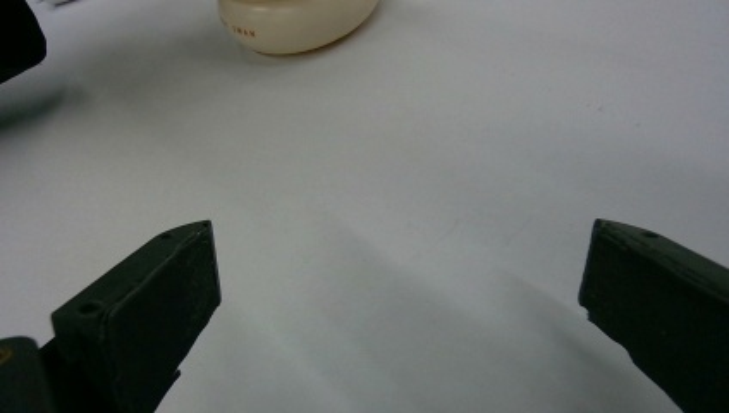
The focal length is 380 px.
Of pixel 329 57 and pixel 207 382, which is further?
pixel 329 57

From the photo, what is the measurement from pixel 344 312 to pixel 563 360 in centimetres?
6.6

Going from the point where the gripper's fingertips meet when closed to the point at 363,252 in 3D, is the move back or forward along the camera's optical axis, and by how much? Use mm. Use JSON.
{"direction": "forward", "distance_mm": 24}

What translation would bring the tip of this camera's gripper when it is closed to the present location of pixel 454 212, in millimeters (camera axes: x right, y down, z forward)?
(25, -4, 26)

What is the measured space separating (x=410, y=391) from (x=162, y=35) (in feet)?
0.952

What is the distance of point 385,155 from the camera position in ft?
0.527

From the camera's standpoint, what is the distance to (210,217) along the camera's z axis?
0.160 meters

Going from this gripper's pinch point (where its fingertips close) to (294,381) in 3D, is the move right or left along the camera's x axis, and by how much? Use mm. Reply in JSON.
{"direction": "left", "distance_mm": 30}

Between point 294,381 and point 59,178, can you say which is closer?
point 294,381

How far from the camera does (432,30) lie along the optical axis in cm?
20.7

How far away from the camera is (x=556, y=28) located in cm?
18.7

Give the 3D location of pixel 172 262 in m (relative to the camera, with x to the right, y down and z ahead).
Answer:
(-0.037, 0.011, 0.071)

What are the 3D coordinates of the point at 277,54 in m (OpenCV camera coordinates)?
(-0.050, -0.088, 0.217)

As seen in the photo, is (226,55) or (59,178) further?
(226,55)

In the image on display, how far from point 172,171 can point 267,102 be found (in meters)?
0.059

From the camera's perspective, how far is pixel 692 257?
0.203 ft

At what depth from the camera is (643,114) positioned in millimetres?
146

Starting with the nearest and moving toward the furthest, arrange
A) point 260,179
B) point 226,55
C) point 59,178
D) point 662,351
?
point 662,351 < point 260,179 < point 59,178 < point 226,55

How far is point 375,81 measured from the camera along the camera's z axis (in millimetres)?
191

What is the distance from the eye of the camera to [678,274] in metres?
0.059

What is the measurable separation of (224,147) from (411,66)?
103 mm

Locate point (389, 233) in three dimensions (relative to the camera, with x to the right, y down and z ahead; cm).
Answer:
(0.9, 1.0, 13.9)

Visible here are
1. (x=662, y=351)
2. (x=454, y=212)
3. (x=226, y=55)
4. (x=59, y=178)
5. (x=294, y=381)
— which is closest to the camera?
(x=662, y=351)

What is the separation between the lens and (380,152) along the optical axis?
0.162 metres

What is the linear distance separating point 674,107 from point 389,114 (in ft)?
0.374

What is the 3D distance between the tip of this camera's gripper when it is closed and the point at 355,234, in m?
0.031

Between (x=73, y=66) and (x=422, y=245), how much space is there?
29.4 cm
